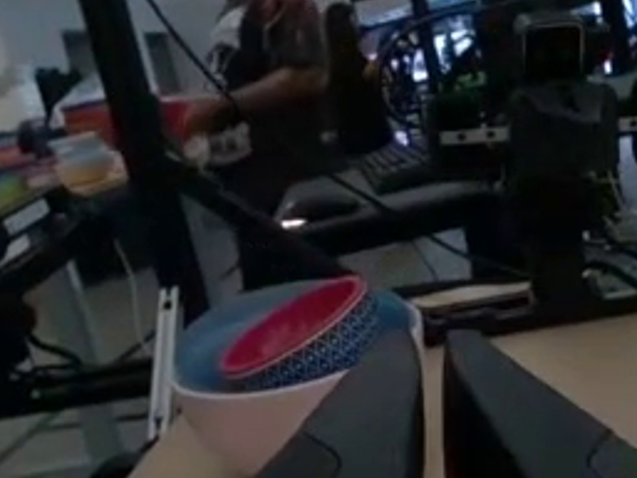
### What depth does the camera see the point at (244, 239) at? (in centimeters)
81.2 cm

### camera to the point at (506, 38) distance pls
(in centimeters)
59.2 cm

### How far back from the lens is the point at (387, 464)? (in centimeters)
6.9 cm

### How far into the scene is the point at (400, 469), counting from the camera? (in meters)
0.066 m

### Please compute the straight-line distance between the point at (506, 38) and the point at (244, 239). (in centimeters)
34.2 cm

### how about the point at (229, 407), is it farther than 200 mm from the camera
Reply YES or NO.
YES

